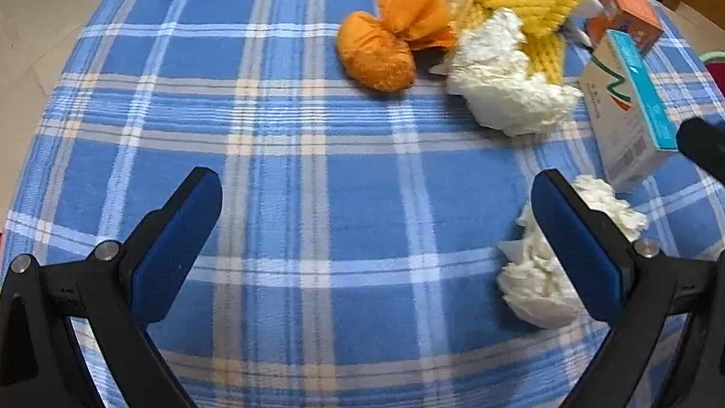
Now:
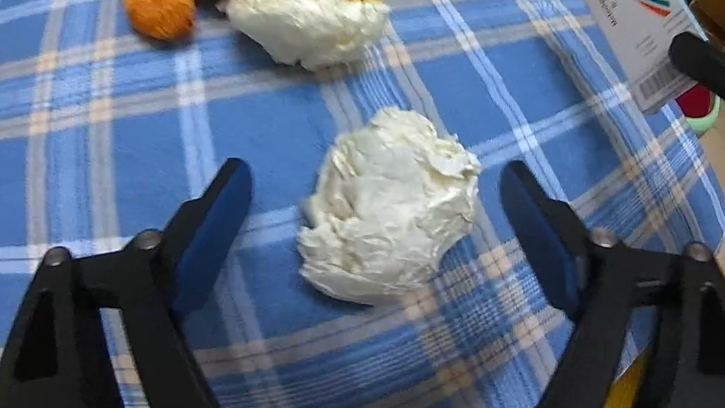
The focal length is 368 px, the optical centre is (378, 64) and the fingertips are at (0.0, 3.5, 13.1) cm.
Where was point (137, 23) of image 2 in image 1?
[357, 72]
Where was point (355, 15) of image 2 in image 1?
[559, 97]
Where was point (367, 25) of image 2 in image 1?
[566, 106]
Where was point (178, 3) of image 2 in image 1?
[399, 61]
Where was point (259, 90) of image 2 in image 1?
[467, 147]
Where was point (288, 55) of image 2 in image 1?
[498, 123]
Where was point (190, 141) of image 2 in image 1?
[406, 185]
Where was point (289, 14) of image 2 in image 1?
[515, 91]
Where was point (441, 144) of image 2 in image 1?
[620, 206]
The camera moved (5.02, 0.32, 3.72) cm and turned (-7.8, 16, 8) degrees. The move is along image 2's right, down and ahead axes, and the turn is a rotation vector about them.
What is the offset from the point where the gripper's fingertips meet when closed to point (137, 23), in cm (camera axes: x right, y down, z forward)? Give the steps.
Same point in image 1: (357, 72)
Lens distortion: too large to triangulate
Depth by eye ≈ 15.1 cm
Right of the camera ≈ -11.8 cm
Down from the camera ≈ -2.0 cm
Offset = (right, down, depth) - fingertips = (-11.8, -2.0, 15.1) - (0.0, 3.5, 13.1) = (-11.8, -5.5, 2.0) cm
Is that point where the fingertips would close? no
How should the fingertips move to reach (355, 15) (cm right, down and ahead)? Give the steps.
Same point in image 1: (559, 97)
Lens distortion: too large to triangulate
Depth by eye ≈ 14.9 cm
Right of the camera = (x - centre x) · depth / focal length = (355 - 378) · 14.9 / 368 = -0.9 cm
Down from the camera = (y - centre y) · depth / focal length = (15 - 64) · 14.9 / 368 = -2.0 cm
Offset = (right, down, depth) - fingertips = (-0.9, -2.0, 14.9) - (0.0, 3.5, 13.1) = (-0.9, -5.5, 1.8) cm
Is that point where the fingertips would close? no
